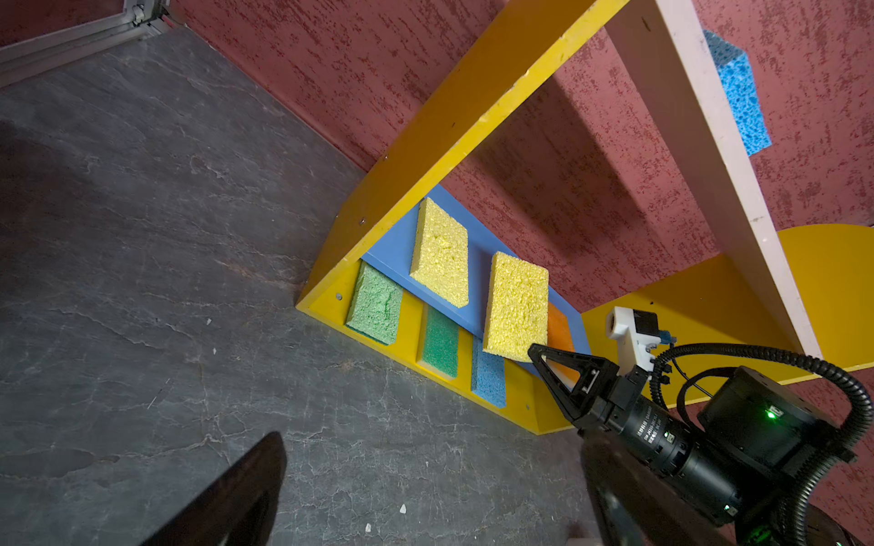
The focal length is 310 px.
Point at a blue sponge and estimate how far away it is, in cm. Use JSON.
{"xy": [729, 58], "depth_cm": 17.8}
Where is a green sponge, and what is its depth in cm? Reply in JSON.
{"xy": [374, 310], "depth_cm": 42.2}
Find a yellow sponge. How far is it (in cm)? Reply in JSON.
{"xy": [438, 270], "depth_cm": 34.1}
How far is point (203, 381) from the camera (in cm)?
28.5
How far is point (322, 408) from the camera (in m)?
0.347
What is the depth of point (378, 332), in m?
0.409
